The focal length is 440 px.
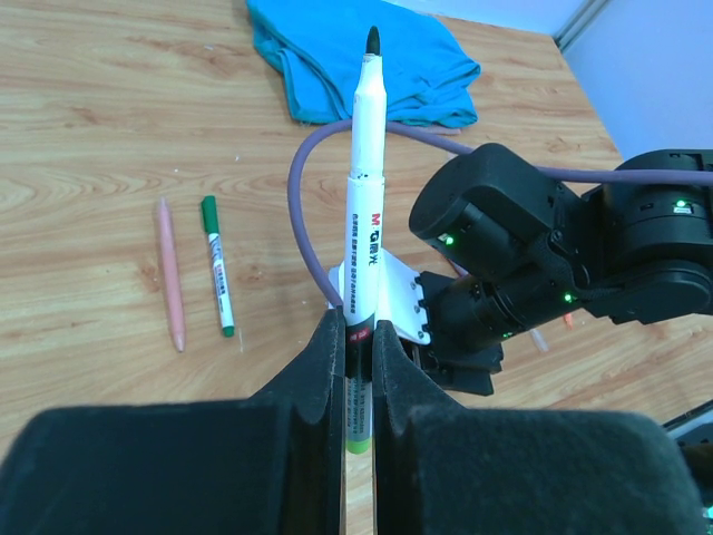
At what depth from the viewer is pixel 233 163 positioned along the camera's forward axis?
46.0cm

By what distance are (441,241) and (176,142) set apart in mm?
331

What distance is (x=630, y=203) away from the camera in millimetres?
225

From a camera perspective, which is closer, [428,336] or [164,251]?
[428,336]

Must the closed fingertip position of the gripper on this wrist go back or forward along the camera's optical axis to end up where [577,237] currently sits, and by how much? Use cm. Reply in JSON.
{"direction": "forward", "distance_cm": 9.1}

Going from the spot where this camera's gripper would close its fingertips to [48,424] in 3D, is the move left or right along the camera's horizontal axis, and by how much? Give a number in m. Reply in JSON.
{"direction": "left", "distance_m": 0.024}

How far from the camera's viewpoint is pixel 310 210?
1.549 ft

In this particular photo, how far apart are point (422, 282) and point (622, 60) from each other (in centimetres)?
75.5

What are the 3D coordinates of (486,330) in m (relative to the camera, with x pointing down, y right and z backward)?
(0.041, 0.086, -0.304)

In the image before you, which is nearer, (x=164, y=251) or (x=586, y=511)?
(x=586, y=511)

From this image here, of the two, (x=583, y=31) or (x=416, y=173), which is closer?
(x=416, y=173)

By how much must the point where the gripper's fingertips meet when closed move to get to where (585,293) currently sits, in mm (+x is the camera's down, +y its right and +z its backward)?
(-7, 120, -84)

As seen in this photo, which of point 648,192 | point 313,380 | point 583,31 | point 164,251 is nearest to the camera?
point 313,380

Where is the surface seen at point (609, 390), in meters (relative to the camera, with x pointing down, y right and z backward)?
(0.145, 0.300, -0.525)

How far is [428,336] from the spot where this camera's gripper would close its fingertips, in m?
0.17

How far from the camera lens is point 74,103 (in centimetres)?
42.0

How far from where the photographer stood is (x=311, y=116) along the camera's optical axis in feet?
1.66

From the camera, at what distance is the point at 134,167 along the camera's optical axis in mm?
416

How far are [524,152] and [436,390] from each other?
25.90 inches

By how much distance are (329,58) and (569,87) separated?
1.706 feet

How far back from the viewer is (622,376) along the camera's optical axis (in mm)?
543

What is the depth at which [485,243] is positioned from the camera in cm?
24.2

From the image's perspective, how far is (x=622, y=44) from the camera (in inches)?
31.62

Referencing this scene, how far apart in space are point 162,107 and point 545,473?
51.6 cm

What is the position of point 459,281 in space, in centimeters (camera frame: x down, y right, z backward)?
(0.7, 7.2, -32.7)

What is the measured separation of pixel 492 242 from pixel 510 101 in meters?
0.56

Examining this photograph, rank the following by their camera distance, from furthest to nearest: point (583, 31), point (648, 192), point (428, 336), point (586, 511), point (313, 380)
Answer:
point (583, 31) > point (428, 336) > point (648, 192) > point (313, 380) > point (586, 511)
